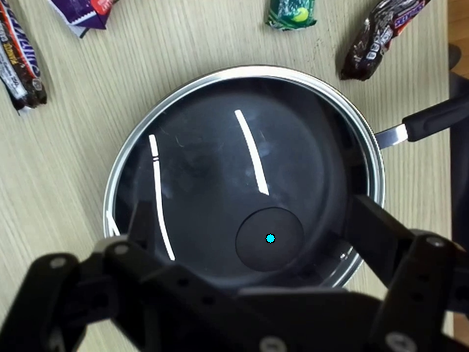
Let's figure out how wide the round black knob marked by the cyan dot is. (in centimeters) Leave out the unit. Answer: 5.8
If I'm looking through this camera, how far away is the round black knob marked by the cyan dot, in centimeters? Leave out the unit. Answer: 29.3
